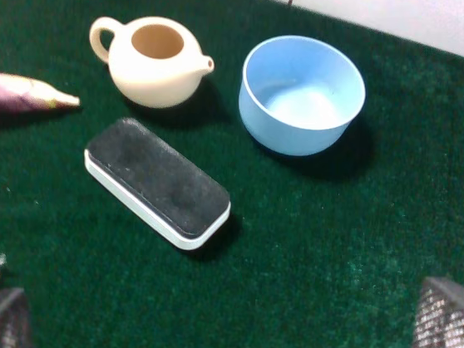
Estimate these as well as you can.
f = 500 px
In the approach direction, what's the distance between the fingertips and the bowl seen at (x=302, y=95)? Roughly is fine.
Answer:
about 0.42 meters
From the jaws, how far left or right is the bowl seen at (x=302, y=95)? Roughly is fine.
Answer:
0.10 meters to the right
